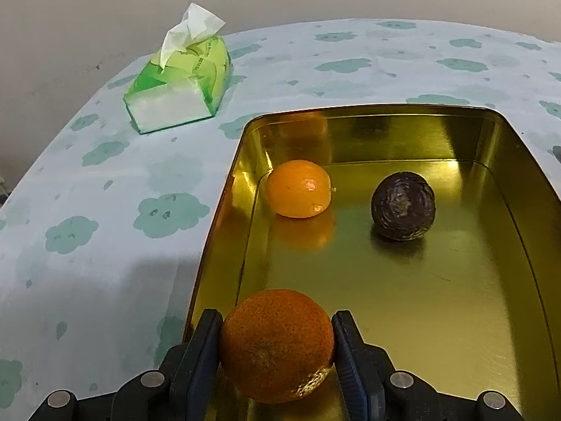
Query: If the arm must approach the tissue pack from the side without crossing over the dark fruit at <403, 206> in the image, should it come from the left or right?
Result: left
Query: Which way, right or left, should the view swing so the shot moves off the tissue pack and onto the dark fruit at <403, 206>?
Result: right
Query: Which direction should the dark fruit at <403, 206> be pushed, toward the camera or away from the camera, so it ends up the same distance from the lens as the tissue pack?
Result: away from the camera
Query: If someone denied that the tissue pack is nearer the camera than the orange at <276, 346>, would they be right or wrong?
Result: right
